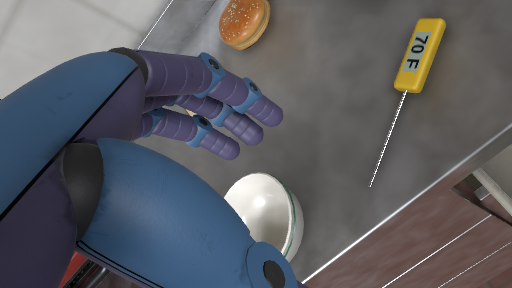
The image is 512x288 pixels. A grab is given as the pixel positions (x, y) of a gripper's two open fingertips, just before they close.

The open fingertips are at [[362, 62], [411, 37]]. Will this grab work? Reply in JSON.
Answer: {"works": false, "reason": "finger_hits_object"}

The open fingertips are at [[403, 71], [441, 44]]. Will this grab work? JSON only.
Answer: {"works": false, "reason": "too_narrow"}

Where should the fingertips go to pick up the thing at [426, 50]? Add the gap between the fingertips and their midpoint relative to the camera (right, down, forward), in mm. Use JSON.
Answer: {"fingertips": [[389, 86], [437, 82]], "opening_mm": 56, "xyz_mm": [183, -69, 451]}

